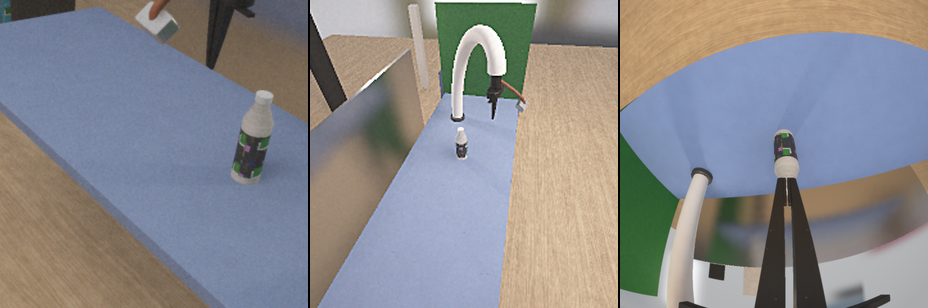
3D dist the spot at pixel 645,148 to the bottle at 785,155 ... 21.6 inches
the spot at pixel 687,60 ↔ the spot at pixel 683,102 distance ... 36.0 inches
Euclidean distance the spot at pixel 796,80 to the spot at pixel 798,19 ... 34.1 inches
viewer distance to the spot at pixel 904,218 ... 20.9 inches
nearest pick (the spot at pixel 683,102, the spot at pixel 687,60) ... the spot at pixel 683,102
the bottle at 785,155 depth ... 12.6 inches
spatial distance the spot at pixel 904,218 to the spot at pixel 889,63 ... 31.3 inches
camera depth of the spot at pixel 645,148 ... 16.8 inches
